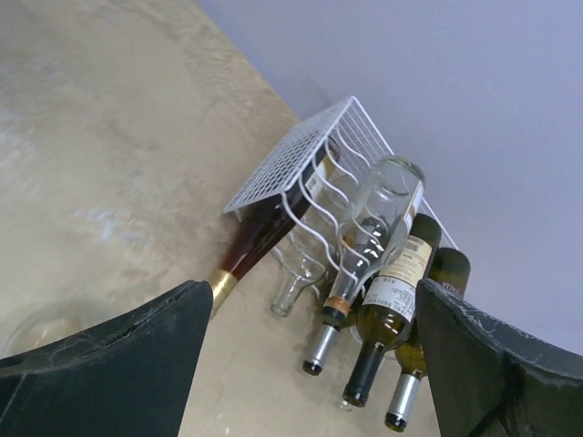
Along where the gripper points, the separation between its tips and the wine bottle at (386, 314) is 169 millimeters.
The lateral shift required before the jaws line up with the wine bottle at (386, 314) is 78 millimeters right.
